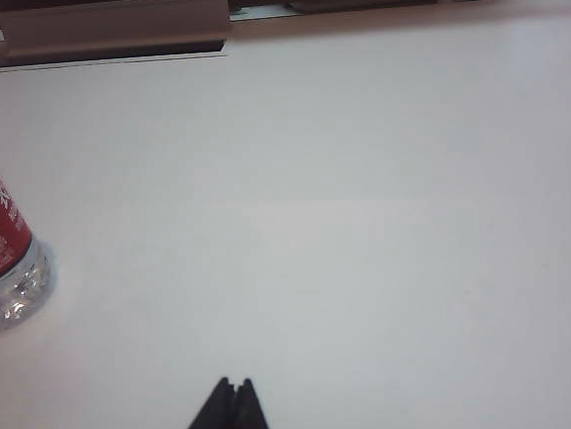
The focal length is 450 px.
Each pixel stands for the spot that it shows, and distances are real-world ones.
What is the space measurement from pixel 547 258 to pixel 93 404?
262 millimetres

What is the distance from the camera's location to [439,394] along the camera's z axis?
20.8cm

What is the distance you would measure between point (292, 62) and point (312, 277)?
1.184ft

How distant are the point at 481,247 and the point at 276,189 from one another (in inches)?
5.94

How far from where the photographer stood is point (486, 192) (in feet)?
1.054

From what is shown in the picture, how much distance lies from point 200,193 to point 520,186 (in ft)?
0.774

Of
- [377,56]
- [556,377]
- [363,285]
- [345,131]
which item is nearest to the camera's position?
[556,377]

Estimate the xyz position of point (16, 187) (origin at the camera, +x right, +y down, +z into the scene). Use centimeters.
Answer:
(-23.5, -2.3, 39.2)

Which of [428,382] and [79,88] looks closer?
[428,382]

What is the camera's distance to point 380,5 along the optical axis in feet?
2.279

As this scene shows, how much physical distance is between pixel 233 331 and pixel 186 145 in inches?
8.92

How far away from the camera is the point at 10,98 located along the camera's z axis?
0.560 metres

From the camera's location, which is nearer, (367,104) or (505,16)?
(367,104)

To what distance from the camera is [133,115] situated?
48.6 centimetres

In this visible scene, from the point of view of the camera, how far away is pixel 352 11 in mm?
694

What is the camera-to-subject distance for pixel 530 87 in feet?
1.445

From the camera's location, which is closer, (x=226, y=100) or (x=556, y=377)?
(x=556, y=377)

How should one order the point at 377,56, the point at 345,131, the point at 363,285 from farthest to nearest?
1. the point at 377,56
2. the point at 345,131
3. the point at 363,285

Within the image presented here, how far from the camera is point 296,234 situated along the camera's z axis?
0.306 meters

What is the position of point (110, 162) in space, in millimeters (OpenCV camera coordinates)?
(-159, -47, 409)

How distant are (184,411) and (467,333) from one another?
146 millimetres

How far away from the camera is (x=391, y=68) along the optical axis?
0.511 m

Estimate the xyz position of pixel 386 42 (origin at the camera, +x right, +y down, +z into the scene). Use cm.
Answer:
(12.7, -21.8, 57.7)
